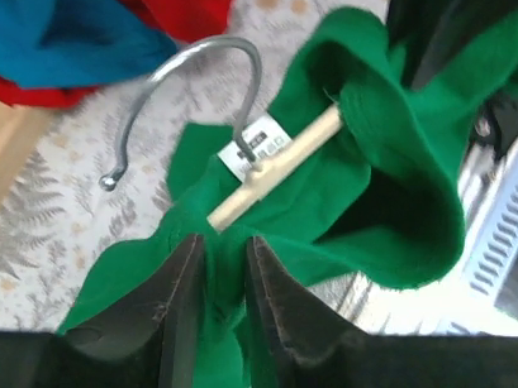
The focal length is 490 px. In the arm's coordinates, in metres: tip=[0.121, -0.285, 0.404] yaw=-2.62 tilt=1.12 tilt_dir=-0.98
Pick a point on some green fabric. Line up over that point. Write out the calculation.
Green fabric: at (371, 206)
Spot straight below the gripper: (277, 285)
Offset right in the image ≈ 0.061 m
Offset up in the image ≈ 0.030 m
Image right, in the arm's axes = (cos(yaw), sin(yaw)) = (cos(-2.62), sin(-2.62)) = (-0.867, -0.498)
Image up, in the arm's axes = (-sin(yaw), cos(yaw)) = (0.498, -0.867)
Move = offset right · image right + offset up · image up = 0.061 · (-0.867, -0.498) + 0.030 · (0.498, -0.867) = (-0.038, -0.056) m
New position = tip + move = (0.121, -0.285) + (-0.038, -0.056) = (0.083, -0.341) m
Length of the move = √((-0.038)² + (-0.056)²) = 0.068 m
Lined up before the move (within 0.02 m)? 0.068 ≥ 0.02, so no
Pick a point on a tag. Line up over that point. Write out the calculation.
Tag: at (265, 134)
Spot straight below the gripper: (277, 285)
Offset right in the image ≈ 0.011 m, ignoring height (the point only appears left of the landing spot because of the viewpoint)
Offset up in the image ≈ 0.056 m
Image right, in the arm's axes = (cos(yaw), sin(yaw)) = (cos(-2.62), sin(-2.62)) = (-0.867, -0.498)
Image up, in the arm's axes = (-sin(yaw), cos(yaw)) = (0.498, -0.867)
Move = offset right · image right + offset up · image up = 0.011 · (-0.867, -0.498) + 0.056 · (0.498, -0.867) = (0.018, -0.054) m
New position = tip + move = (0.121, -0.285) + (0.018, -0.054) = (0.139, -0.339) m
Length of the move = √(0.018² + (-0.054)²) = 0.057 m
Lined up before the move (within 0.02 m)? 0.057 ≥ 0.02, so no
